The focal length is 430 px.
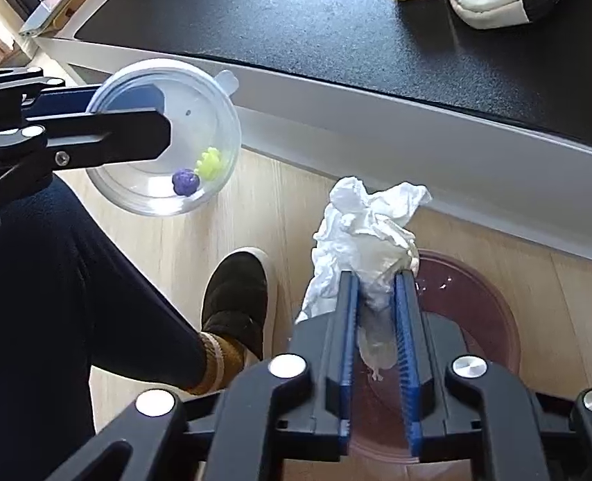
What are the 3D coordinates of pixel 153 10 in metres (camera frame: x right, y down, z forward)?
(-0.132, -0.192, 0.318)

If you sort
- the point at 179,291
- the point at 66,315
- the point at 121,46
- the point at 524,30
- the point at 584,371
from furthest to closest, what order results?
the point at 179,291 → the point at 584,371 → the point at 121,46 → the point at 66,315 → the point at 524,30

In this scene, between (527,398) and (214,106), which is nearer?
(527,398)

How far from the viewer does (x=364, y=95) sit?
0.657 ft

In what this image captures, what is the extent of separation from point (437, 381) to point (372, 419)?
46.3 centimetres

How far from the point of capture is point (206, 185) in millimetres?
164

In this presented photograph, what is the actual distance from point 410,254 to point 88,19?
42.6cm

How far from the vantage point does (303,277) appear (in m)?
0.674

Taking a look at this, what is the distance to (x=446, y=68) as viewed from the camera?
185mm

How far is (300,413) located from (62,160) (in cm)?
10.5

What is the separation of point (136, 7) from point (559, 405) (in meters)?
0.416

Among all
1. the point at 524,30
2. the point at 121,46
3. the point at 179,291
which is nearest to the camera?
the point at 524,30

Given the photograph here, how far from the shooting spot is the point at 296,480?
558 mm

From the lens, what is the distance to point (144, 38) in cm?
30.0

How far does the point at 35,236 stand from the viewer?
0.804 ft

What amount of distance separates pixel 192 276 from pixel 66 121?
64.9 cm

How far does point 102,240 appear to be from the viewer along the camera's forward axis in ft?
1.101

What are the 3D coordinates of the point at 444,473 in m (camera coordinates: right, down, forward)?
(0.182, 0.323, 0.491)

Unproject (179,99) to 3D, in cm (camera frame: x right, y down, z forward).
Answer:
(-4.3, -4.9, 14.4)

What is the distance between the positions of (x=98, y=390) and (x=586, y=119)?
877mm

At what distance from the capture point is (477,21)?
0.178 meters

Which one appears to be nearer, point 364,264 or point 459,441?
point 459,441
